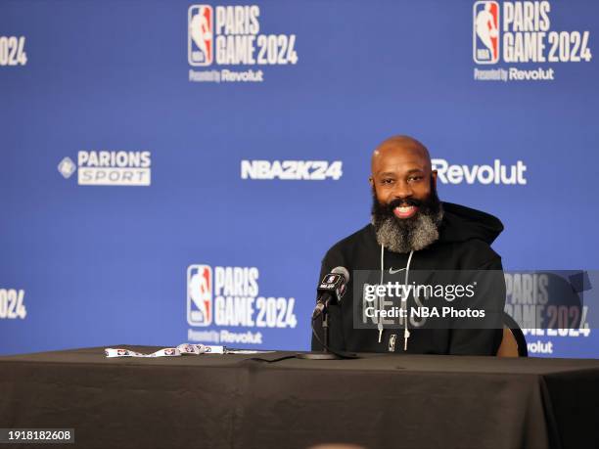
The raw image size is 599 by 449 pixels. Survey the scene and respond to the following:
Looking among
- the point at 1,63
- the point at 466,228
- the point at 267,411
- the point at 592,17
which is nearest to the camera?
the point at 267,411

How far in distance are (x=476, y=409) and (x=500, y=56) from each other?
5.46 metres

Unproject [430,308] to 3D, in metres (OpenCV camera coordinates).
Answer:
(0.50, 0.32, 7.44)

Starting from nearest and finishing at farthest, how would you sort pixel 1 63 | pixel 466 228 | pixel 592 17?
pixel 466 228, pixel 592 17, pixel 1 63

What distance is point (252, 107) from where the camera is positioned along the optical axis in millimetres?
10964

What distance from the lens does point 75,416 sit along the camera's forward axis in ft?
18.1

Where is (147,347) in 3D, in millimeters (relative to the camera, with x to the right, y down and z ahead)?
(-536, 434, 6898)

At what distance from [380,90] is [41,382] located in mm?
5281

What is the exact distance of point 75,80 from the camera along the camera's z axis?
11553 mm

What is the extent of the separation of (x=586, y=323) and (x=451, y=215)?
2.16 metres

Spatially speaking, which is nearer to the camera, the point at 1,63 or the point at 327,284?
the point at 327,284

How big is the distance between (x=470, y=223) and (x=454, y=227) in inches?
5.5

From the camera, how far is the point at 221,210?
1099cm

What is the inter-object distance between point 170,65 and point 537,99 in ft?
7.42

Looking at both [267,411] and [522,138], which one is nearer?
[267,411]

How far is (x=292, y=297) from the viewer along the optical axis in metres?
10.8

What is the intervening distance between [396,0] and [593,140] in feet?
4.59

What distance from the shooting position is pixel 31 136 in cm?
1166

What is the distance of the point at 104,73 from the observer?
451 inches

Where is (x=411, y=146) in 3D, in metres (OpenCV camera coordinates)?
(0.45, -0.31, 7.80)

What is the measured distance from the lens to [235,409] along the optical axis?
5.29 m

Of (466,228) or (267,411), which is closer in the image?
(267,411)

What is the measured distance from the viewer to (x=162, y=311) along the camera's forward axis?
36.7ft
